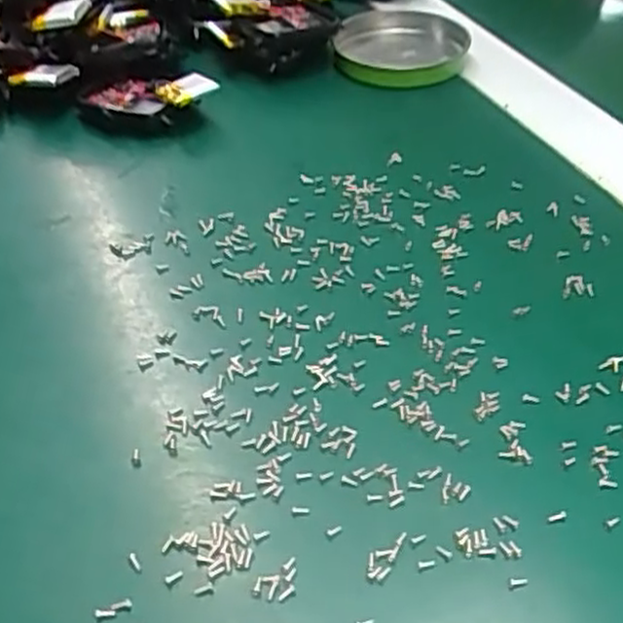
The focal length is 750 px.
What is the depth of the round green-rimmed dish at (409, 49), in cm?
36.1
